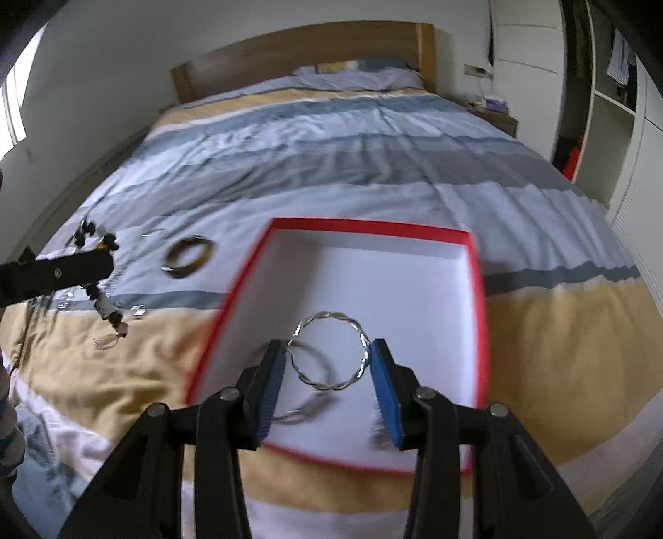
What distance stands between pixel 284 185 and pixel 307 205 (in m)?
0.082

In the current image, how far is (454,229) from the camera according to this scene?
8.55 inches

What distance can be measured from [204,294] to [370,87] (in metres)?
1.398

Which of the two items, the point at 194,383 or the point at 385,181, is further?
the point at 385,181

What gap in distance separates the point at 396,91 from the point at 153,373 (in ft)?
4.766

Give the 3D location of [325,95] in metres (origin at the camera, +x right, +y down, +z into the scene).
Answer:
(-0.011, -0.925, 1.042)

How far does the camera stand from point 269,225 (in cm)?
26.0

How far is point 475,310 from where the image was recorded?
17.7 centimetres

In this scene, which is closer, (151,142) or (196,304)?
(196,304)

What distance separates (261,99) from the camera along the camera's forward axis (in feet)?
3.505

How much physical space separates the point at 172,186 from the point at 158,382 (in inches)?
18.81

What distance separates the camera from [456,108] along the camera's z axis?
732mm

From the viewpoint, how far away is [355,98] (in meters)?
0.929

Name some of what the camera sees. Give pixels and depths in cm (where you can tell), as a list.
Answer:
- red box (373, 228): 24.3 cm
- twisted silver bangle (330, 351)

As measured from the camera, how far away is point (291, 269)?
0.265 meters

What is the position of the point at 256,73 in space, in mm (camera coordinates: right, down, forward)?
(-486, -1391, 1254)

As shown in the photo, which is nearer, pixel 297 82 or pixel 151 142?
pixel 151 142

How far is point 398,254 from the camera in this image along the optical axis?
257 mm
